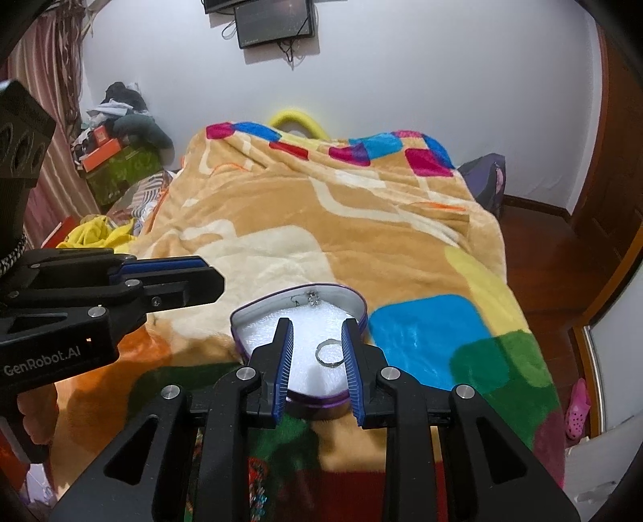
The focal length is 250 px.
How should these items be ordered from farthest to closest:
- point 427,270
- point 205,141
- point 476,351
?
1. point 205,141
2. point 427,270
3. point 476,351

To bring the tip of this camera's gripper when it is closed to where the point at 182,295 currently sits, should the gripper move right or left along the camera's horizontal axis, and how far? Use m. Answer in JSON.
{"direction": "left", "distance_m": 0.061}

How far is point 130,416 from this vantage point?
0.126 m

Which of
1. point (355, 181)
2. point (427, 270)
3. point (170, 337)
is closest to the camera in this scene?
point (170, 337)

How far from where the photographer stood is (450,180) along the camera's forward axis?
489 mm

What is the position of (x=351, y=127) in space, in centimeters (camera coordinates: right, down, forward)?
(21.2, -75.6, 119.7)

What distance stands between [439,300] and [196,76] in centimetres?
165.0

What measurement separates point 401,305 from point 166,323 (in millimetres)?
215

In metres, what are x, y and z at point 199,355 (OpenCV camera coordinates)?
(-0.095, 0.075, 0.183)

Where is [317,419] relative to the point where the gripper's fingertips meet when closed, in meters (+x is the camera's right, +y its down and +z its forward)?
(0.002, 0.061, 0.006)

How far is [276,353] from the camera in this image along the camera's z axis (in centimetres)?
9.1

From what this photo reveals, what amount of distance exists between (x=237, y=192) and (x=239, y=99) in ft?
4.003

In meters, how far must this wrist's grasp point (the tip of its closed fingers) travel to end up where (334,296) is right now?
0.071

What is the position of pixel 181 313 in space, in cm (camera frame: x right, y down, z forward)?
(-13.0, 4.7, 21.7)

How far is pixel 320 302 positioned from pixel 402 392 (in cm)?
13.7

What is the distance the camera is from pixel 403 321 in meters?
0.193

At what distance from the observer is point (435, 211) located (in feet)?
1.211

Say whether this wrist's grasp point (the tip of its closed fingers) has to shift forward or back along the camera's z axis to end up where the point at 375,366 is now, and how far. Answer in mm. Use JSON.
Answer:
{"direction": "back", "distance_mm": 45}

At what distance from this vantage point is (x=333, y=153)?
646 mm

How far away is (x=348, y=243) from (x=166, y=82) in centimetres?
171.0

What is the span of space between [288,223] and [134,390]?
0.790 feet

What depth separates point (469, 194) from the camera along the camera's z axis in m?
0.468

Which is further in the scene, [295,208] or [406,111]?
[406,111]

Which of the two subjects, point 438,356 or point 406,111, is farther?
point 406,111

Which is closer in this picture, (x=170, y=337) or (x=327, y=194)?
(x=170, y=337)

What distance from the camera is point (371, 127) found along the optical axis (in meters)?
1.177

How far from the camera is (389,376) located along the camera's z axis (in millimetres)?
74
